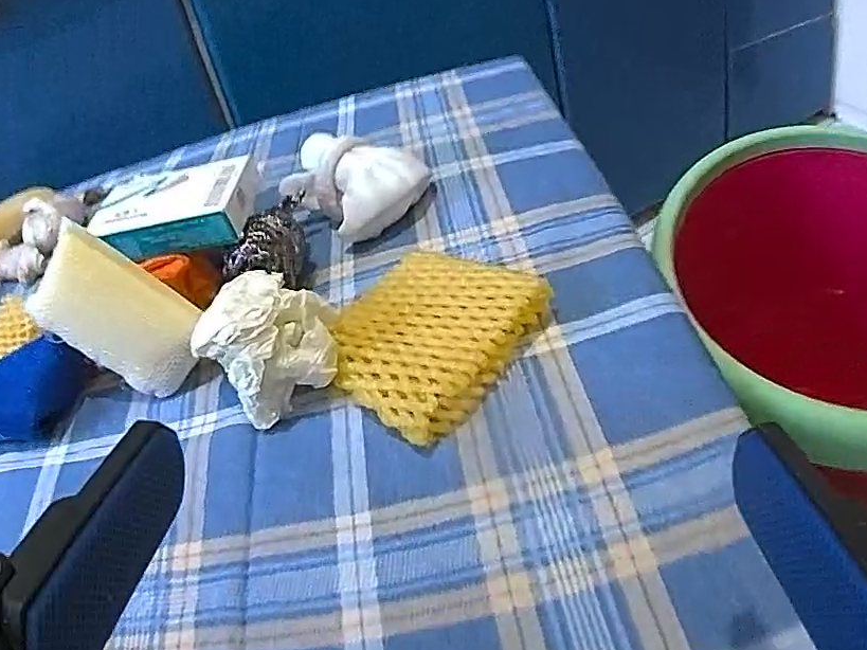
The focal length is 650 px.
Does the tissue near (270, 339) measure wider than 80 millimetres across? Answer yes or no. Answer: No
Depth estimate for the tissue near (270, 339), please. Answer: 23.9 centimetres
